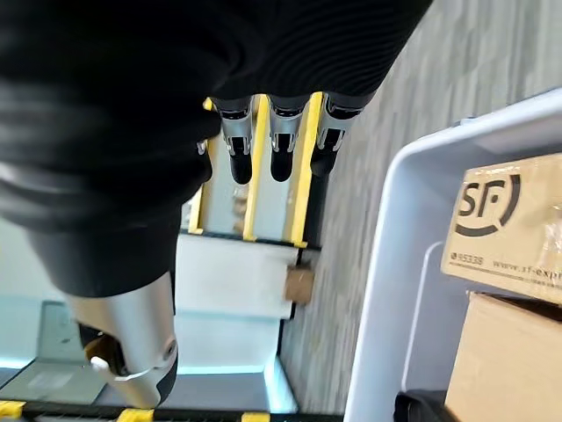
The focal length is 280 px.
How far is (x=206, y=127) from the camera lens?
6.3cm

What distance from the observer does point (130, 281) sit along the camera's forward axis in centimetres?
6.2

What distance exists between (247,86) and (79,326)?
82 millimetres

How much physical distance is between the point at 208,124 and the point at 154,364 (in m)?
0.064

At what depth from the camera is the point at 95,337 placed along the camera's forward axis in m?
0.069

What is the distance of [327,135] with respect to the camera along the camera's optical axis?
0.149 m

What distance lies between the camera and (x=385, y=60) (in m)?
0.082

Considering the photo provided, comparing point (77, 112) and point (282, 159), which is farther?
point (282, 159)

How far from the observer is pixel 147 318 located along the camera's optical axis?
0.069 meters

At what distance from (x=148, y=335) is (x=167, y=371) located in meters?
0.018

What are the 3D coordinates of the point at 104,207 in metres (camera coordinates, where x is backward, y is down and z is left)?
(-0.052, -0.003, 0.030)

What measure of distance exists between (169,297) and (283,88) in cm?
7.1

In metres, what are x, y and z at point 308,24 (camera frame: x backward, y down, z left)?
(-0.065, -0.047, -0.010)

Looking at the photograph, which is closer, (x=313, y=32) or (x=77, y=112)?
(x=77, y=112)

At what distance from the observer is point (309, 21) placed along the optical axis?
0.212ft

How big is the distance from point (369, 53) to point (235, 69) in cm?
3.9

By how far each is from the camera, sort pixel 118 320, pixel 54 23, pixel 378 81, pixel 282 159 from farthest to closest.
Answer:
pixel 282 159, pixel 378 81, pixel 118 320, pixel 54 23

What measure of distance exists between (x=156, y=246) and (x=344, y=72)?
0.073 meters

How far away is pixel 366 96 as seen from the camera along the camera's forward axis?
105mm

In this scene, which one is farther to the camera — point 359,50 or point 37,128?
point 359,50

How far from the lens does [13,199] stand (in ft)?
0.164

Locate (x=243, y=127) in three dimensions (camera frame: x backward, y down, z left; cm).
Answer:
(-15.2, -5.4, 1.3)

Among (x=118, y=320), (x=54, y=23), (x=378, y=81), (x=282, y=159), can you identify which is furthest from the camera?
(x=282, y=159)
